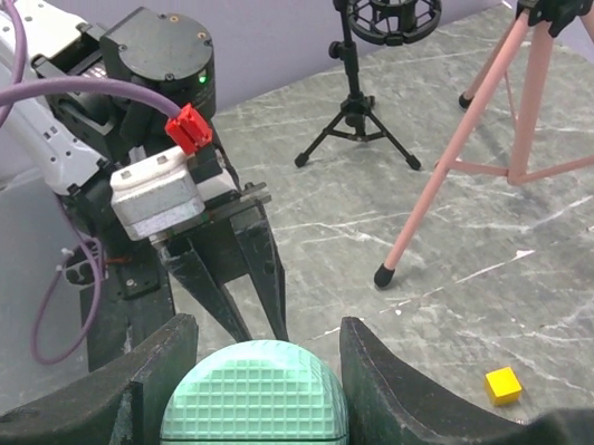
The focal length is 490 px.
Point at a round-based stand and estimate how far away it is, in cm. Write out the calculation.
Location: (254, 428)
Edges: (161, 437), (346, 437)
Size in pixels = 346 - 161 = 185 px
Physical size ≈ 3.9 cm
Depth = focal length * physical size / size in pixels = 490 * 3.9 / 185 = 10.3 cm
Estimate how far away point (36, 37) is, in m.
0.358
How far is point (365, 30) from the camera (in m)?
0.503
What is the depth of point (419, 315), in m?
0.548
